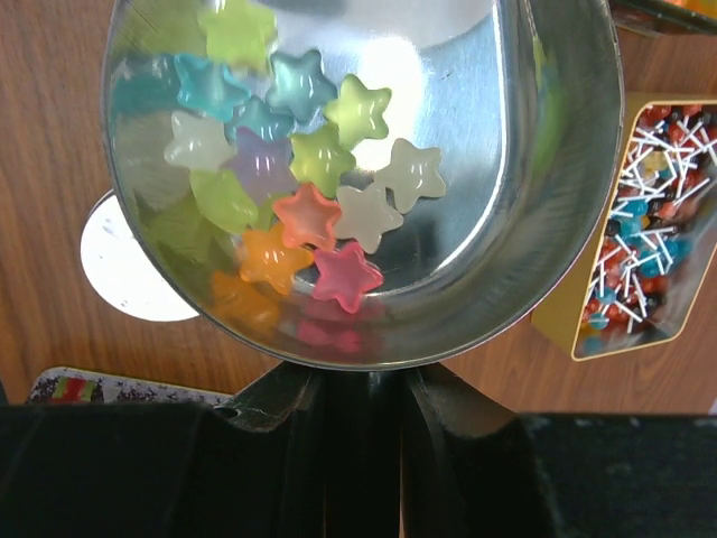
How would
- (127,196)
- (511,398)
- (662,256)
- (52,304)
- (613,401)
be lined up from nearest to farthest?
(127,196) → (52,304) → (662,256) → (511,398) → (613,401)

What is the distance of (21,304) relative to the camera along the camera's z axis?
244mm

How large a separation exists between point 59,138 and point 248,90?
169 millimetres

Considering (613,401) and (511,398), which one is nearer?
(511,398)

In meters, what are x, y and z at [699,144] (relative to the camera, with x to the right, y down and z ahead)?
(0.241, -0.096, 0.315)

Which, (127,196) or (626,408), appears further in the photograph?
(626,408)

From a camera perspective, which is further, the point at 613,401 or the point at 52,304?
the point at 613,401

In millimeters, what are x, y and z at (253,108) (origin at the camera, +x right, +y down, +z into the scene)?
(-28, -41, 106)

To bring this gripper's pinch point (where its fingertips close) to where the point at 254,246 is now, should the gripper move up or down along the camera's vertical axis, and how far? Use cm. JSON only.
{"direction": "up", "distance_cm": 2.5}

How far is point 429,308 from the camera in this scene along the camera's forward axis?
11.0cm

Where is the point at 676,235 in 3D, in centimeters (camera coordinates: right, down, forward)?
(25.5, -3.3, 36.0)

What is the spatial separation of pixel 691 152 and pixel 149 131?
36.8 cm

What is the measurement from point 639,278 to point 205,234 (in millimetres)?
380

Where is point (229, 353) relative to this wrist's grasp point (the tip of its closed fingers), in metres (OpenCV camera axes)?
(-0.092, 0.035, 0.149)

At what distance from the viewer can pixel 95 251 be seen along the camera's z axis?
0.769 feet

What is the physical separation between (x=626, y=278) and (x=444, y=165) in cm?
31.5

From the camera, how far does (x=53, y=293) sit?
0.809 feet

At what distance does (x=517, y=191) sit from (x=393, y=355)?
57 mm

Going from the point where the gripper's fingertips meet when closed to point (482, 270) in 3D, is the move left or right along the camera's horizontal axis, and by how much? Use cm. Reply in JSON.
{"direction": "right", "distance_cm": 3.1}

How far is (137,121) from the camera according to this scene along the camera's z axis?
0.324 feet

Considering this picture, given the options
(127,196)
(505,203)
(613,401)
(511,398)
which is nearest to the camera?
(127,196)

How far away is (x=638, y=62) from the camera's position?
29.9 centimetres

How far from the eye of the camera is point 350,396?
94 millimetres

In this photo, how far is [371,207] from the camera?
11.1 cm

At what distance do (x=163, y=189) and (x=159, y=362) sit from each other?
0.218m

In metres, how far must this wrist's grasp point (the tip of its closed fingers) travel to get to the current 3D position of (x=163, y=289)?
0.159

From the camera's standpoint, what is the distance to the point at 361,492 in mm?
95
